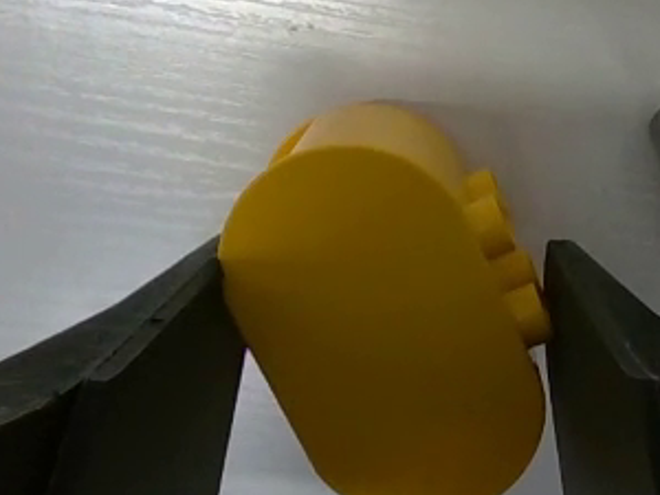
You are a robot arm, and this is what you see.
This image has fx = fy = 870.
rounded yellow brick position in the image:
(388, 331)
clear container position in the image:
not visible
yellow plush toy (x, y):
no yellow plush toy in this image
depth to pixel (60, 190):
169 millimetres
